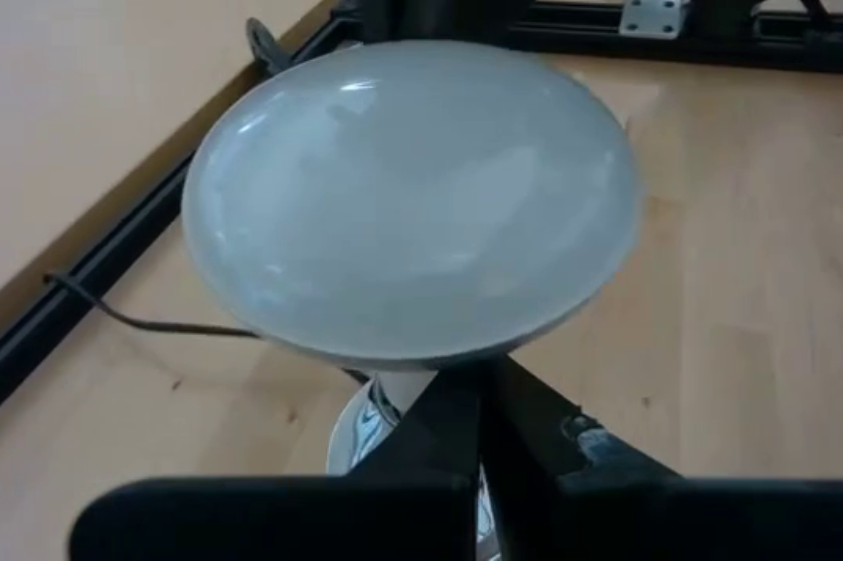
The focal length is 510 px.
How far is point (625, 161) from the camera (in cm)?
10.4
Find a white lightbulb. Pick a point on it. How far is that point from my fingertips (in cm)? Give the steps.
Where the fingertips would meet: pixel (476, 371), depth ≈ 11.0 cm
White lightbulb: pixel (411, 201), depth ≈ 10.0 cm
Forward = object depth − fingertip depth = 10.0 − 11.0 = -1.0 cm
Right of the fingertips ≈ -1.4 cm
Down from the fingertips ≈ -3.5 cm
Distance = √(forward² + right² + down²) = √((-1.0)² + (-1.4)² + (-3.5)²) = 3.9 cm
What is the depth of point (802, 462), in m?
0.216
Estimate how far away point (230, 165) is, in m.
0.108
